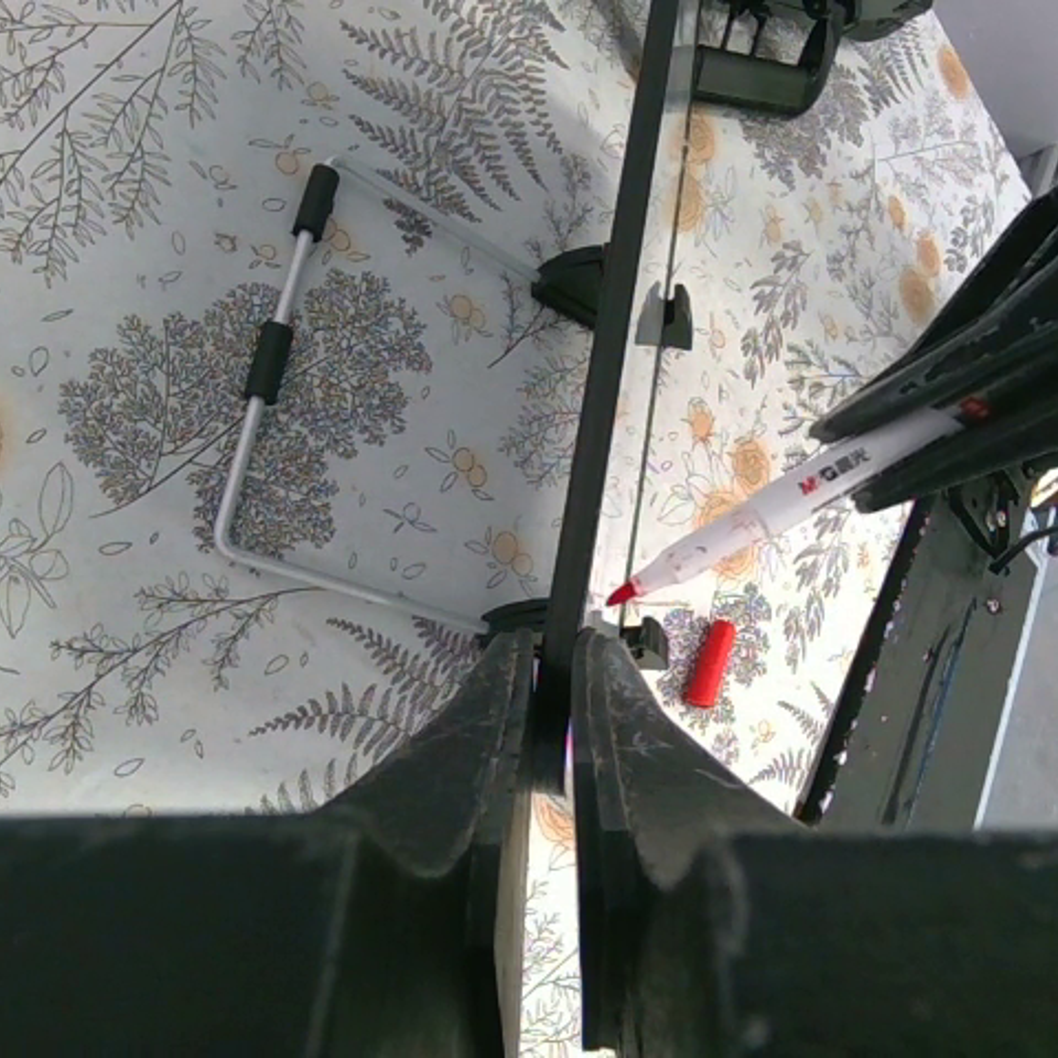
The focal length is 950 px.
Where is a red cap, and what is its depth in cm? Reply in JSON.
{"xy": [719, 640], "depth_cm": 41.9}
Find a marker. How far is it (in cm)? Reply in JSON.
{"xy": [849, 461], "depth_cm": 19.0}
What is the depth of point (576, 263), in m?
0.400
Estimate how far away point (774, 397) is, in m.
0.488
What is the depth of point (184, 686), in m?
0.279
